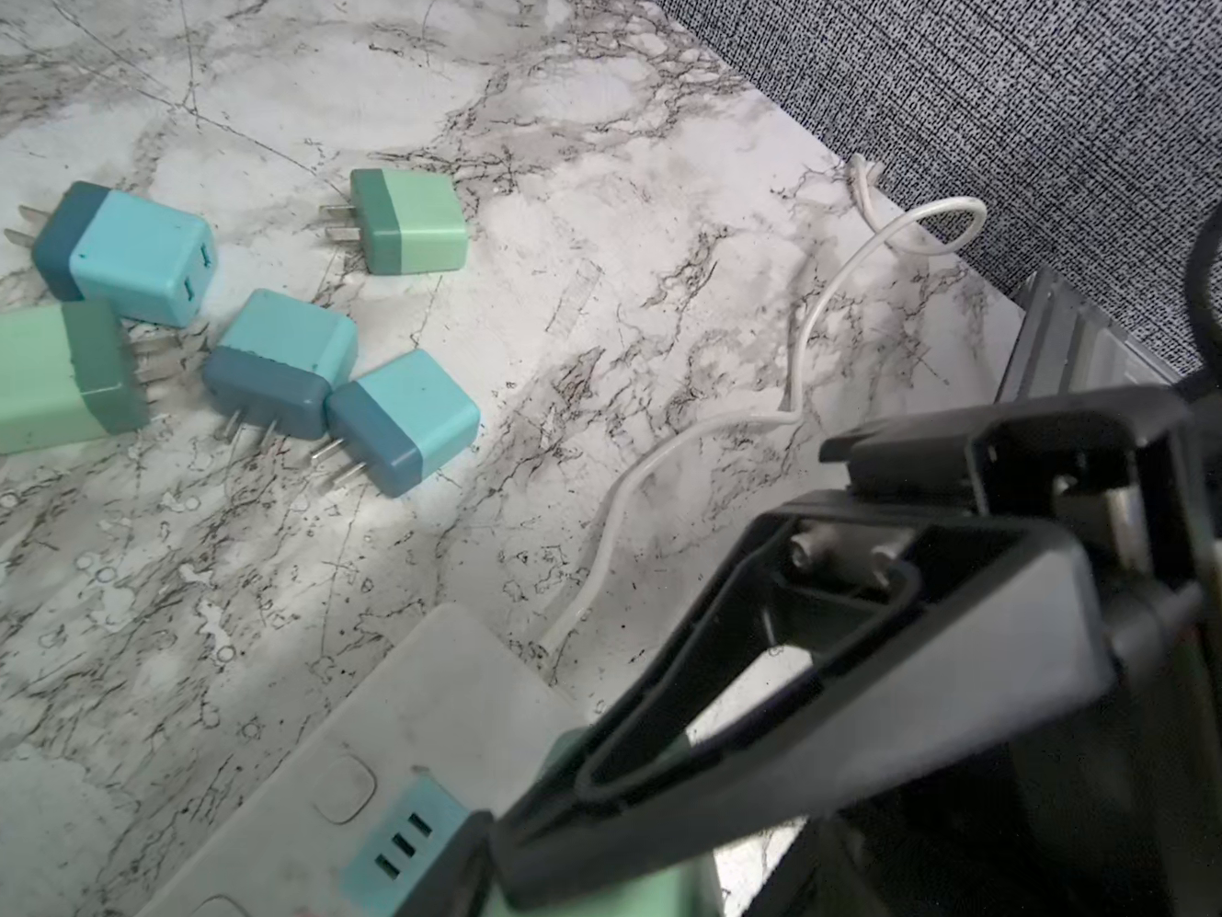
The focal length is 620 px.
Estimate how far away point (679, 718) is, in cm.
10.0
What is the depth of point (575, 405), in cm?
30.7
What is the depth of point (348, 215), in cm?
30.7
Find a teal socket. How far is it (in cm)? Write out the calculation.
Position in the image: (405, 418)
Edge pixels: (351, 455), (452, 379)
Size in pixels = sqrt((452 - 351)^2 + (455 - 379)^2) = 126 px
Actual size: about 4.9 cm
Depth = focal length * actual size / size in pixels = 620 * 4.9 / 126 = 24.1 cm
